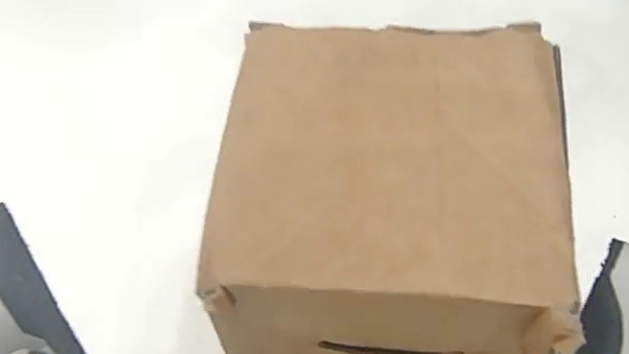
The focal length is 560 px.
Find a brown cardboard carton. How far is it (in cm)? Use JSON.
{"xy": [388, 262], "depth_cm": 10.3}
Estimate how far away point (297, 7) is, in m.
0.280
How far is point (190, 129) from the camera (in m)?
0.235
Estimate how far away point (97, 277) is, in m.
0.197
